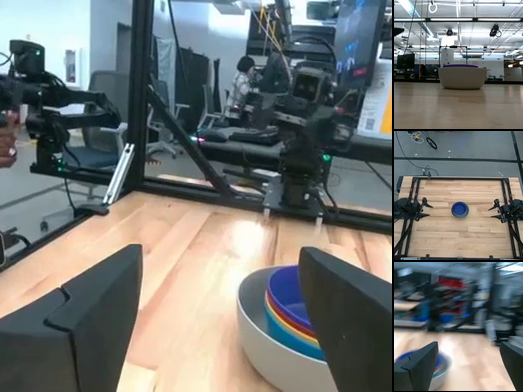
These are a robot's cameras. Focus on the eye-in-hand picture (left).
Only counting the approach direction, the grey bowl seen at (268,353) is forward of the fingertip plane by 14.0 centimeters.
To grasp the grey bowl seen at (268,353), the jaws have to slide right.
